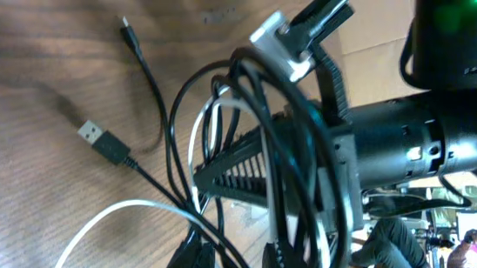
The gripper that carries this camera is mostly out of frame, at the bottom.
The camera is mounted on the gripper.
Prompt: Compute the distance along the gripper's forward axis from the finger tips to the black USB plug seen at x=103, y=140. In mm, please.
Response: About 134 mm.

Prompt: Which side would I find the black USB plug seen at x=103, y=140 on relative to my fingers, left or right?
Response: Left.

